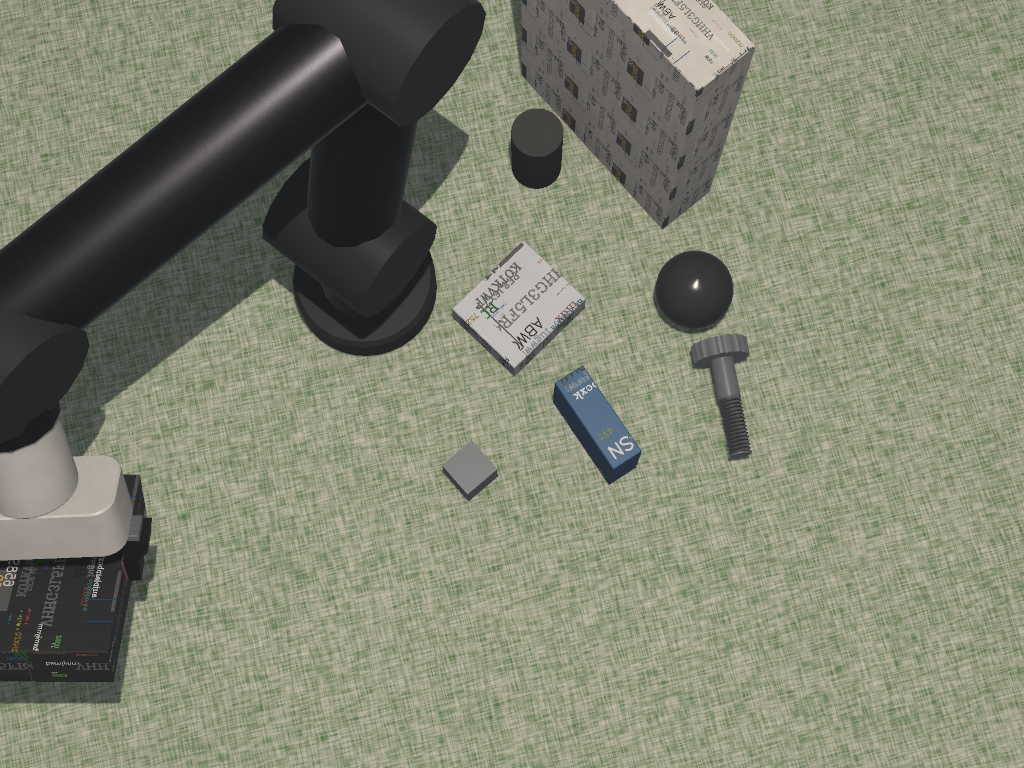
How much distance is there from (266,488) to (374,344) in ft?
0.502

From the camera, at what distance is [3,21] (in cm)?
144.2

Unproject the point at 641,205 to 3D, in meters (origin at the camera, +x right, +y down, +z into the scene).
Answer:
(0.115, -0.158, 1.391)

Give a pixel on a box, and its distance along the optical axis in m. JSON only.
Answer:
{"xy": [519, 308], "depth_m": 1.340}

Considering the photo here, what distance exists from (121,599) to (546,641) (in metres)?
0.349

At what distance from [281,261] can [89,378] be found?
194 mm

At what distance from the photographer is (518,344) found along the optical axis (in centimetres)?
133.2

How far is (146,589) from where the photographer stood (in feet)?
4.299

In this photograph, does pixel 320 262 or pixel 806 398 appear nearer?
pixel 320 262

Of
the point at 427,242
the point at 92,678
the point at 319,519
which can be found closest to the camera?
the point at 92,678

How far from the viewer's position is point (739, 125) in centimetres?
141.3

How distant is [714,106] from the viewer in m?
1.175

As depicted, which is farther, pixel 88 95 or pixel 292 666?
pixel 88 95

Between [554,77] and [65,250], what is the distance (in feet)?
1.711

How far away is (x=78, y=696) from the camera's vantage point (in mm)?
1289

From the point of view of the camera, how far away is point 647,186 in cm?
134.2

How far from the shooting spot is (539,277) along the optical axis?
53.02 inches

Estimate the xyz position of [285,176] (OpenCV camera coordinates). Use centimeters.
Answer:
(-20.3, -18.6, 140.2)
